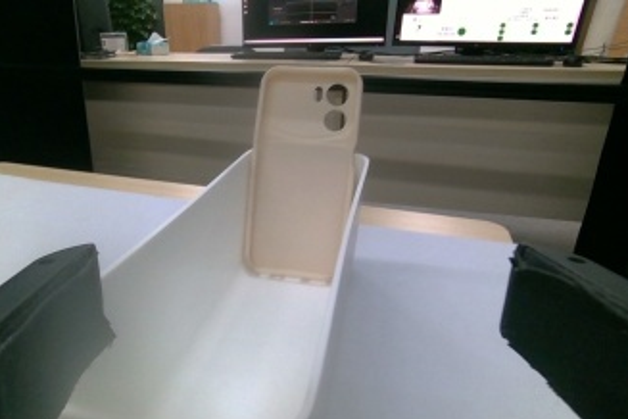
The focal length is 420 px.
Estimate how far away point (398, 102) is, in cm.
140.9
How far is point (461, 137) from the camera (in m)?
1.396
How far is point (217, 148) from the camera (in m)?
1.661
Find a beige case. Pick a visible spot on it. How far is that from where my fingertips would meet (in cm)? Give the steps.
Where the fingertips would meet: at (297, 254), depth ≈ 11.2 cm
Beige case: at (308, 110), depth ≈ 33.9 cm
Forward = object depth - fingertip depth = 33.9 - 11.2 = 22.7 cm
Right of the fingertips ≈ 2.7 cm
Down from the fingertips ≈ -10.3 cm
Straight-line distance = √(forward² + right² + down²) = √(22.7² + 2.7² + (-10.3)²) = 25.1 cm
